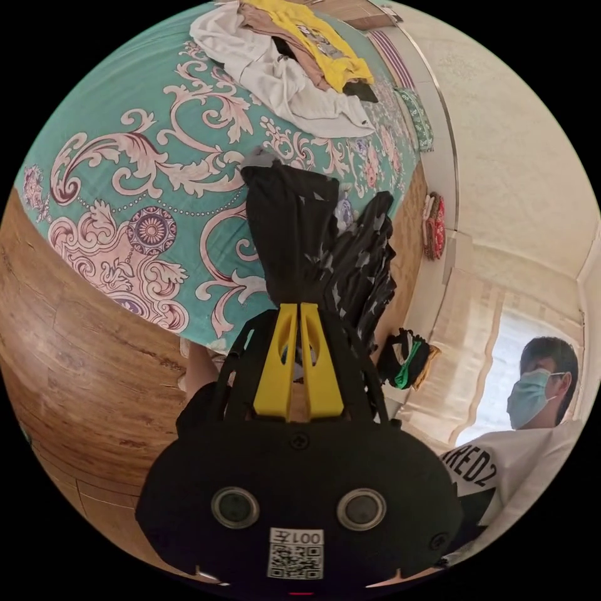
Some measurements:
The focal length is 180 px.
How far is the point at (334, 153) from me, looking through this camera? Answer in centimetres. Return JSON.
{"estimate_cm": 29.8}
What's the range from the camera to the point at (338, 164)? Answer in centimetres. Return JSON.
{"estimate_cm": 31.7}
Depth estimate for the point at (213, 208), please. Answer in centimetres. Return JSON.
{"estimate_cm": 17.4}
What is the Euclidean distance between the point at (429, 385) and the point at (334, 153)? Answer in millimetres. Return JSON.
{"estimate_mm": 1672}
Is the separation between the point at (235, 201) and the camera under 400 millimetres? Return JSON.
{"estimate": true}
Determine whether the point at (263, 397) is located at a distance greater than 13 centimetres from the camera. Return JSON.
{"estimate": false}
